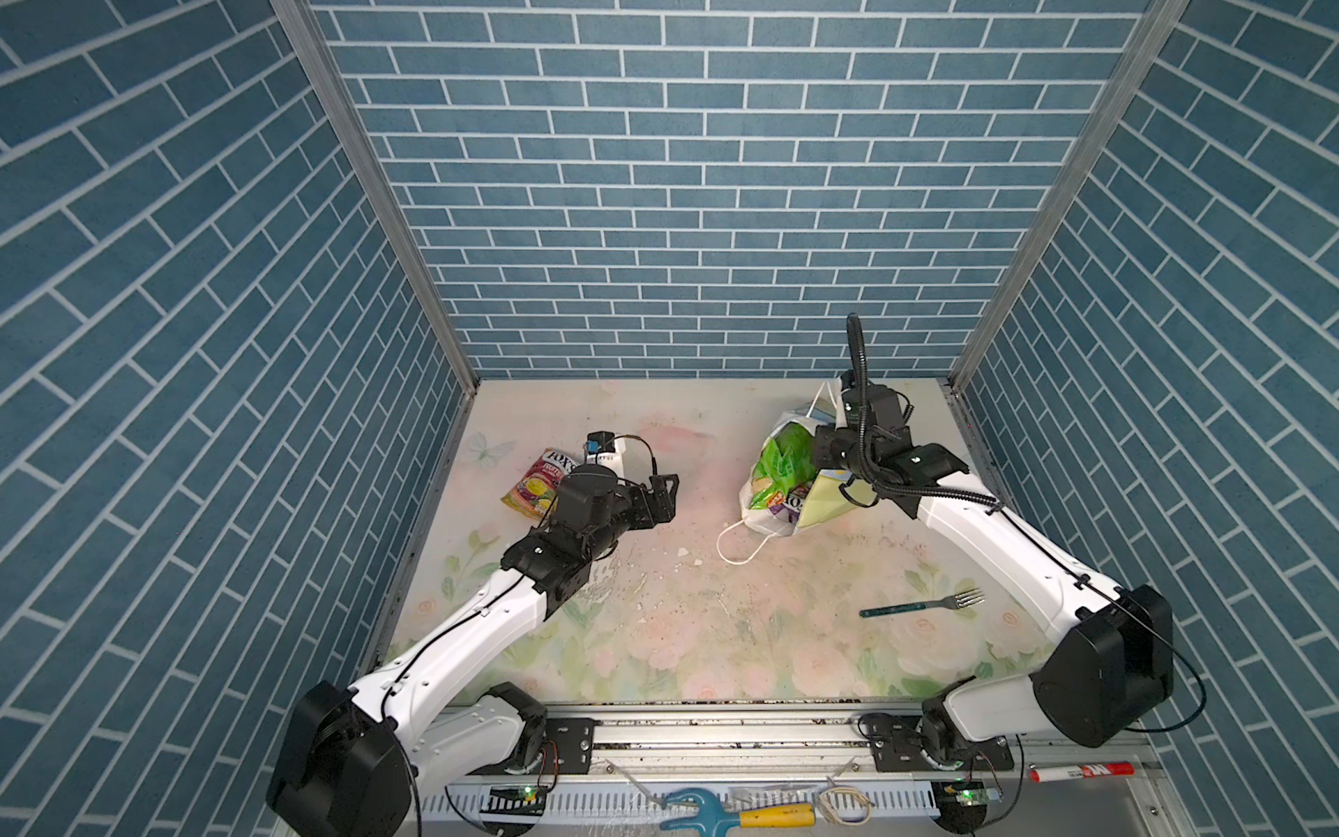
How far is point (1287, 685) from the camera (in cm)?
58.0
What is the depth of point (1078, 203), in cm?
90.4
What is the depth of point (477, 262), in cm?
103.9
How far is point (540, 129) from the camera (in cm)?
85.3
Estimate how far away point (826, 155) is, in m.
0.886
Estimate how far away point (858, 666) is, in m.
0.829
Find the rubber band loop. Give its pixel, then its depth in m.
(842, 787), 0.716 m
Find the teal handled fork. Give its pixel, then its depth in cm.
(960, 600), 88.1 cm
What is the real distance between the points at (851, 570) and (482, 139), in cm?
98.9
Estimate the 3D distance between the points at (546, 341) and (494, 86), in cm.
51.8
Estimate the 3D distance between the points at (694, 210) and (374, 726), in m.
0.884
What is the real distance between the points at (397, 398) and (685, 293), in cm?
61.0
